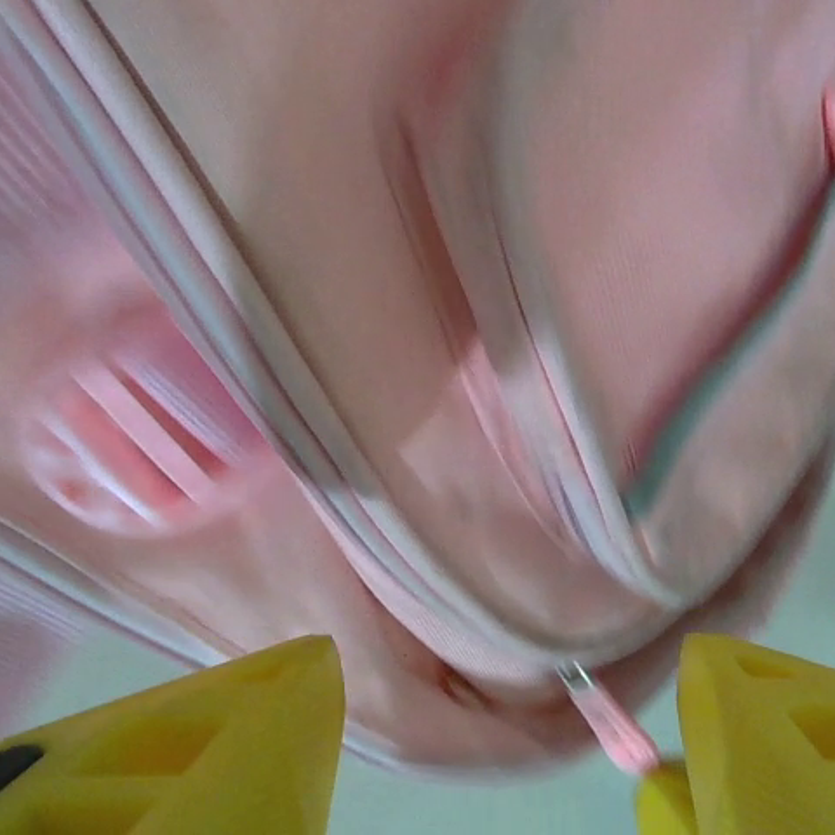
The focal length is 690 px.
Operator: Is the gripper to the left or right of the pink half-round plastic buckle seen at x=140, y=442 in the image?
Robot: right
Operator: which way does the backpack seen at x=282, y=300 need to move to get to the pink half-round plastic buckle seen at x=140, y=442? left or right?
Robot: left
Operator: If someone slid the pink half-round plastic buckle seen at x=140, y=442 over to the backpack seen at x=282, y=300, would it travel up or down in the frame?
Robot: up
